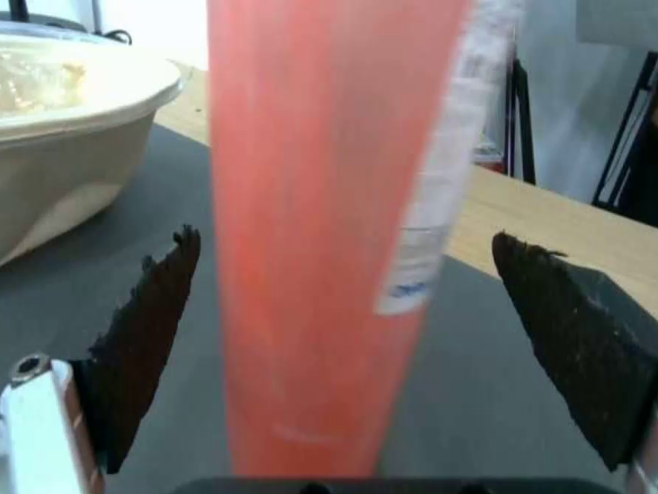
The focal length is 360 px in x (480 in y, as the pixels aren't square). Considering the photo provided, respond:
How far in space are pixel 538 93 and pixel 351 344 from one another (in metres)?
2.441

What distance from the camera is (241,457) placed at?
115 millimetres

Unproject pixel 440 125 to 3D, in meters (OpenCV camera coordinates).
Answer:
(0.021, -0.017, 0.068)

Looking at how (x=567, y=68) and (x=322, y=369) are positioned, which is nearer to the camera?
(x=322, y=369)

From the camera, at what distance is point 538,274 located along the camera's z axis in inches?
4.06

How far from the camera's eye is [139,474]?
11.4 cm

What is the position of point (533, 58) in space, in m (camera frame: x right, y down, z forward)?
(1.172, -0.813, 2.075)

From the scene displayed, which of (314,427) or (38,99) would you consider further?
(38,99)

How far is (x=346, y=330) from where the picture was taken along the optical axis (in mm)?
85

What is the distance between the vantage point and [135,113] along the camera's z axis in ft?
0.625

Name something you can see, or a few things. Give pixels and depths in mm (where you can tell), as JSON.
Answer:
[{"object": "bowl", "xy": [45, 145], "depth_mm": 157}, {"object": "cup", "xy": [319, 198]}]

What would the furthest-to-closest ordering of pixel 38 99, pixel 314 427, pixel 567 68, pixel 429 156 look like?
pixel 567 68 → pixel 38 99 → pixel 314 427 → pixel 429 156

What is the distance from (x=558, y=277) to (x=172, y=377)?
0.438 feet

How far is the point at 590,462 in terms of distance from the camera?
150mm

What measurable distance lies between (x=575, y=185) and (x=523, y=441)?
2.358 metres

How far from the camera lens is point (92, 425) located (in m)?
0.072

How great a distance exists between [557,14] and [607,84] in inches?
15.08

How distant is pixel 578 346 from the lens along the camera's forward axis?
0.089 metres
